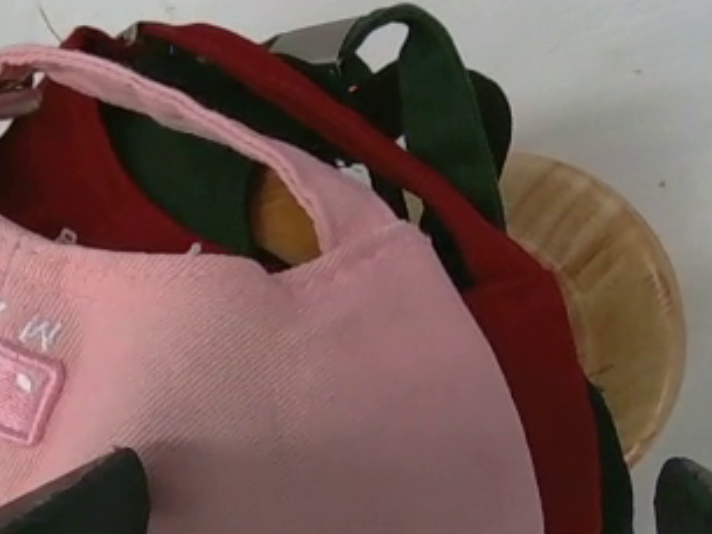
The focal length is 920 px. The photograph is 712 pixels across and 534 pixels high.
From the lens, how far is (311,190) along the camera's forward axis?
0.16 metres

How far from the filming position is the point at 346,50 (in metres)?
0.20

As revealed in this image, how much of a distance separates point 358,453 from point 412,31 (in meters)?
0.09

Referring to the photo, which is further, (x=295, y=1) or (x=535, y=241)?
(x=295, y=1)

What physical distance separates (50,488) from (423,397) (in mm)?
65

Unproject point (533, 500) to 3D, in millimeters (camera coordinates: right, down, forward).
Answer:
(34, 44, 168)

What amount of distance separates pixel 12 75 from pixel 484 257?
97 mm

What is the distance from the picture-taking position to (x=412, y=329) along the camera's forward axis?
16.2cm

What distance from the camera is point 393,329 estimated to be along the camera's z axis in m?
0.16

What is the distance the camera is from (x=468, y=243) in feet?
0.61

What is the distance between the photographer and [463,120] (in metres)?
0.19

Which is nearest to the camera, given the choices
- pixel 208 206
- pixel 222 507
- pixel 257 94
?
pixel 222 507

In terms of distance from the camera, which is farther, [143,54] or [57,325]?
[143,54]

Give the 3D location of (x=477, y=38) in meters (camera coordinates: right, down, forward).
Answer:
(0.052, -0.096, 0.397)

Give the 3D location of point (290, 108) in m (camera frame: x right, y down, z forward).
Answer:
(-0.013, -0.033, 0.199)

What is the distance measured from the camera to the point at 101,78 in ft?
0.58

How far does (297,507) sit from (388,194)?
2.79 inches

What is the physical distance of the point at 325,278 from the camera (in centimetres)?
15.8

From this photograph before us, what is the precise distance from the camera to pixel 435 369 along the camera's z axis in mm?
162

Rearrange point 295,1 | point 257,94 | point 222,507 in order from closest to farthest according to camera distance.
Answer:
point 222,507 → point 257,94 → point 295,1

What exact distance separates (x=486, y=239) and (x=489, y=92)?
0.129ft

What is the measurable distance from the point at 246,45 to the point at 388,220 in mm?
65

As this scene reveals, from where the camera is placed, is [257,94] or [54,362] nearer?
[54,362]
